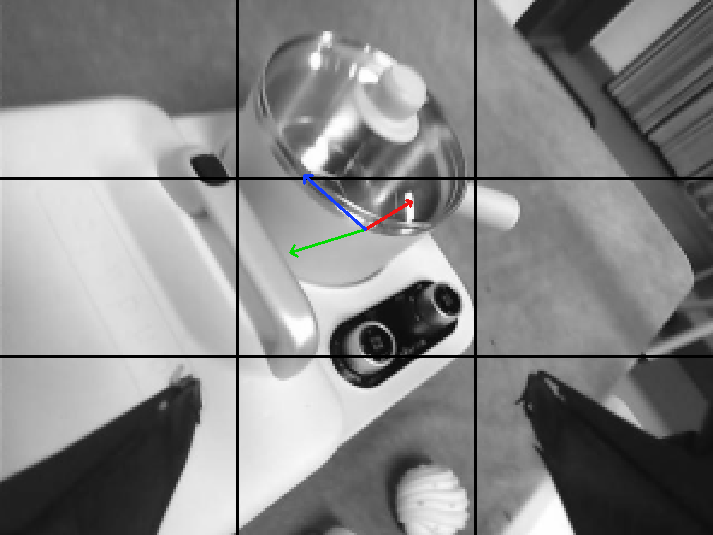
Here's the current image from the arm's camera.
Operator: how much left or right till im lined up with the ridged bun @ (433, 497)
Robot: Right by 49 millimeters
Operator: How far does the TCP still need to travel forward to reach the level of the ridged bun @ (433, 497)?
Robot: Approx. 179 millimeters
